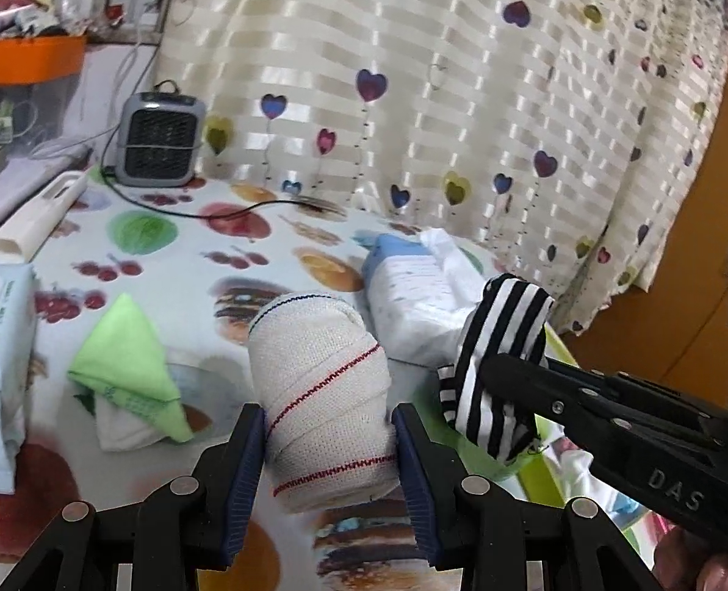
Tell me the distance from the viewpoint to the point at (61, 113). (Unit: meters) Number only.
0.485
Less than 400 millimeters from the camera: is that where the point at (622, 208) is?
no
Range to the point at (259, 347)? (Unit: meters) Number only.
0.126
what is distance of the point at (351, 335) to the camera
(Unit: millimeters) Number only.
124
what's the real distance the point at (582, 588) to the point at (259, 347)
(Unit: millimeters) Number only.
118
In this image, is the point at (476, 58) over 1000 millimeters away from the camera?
no
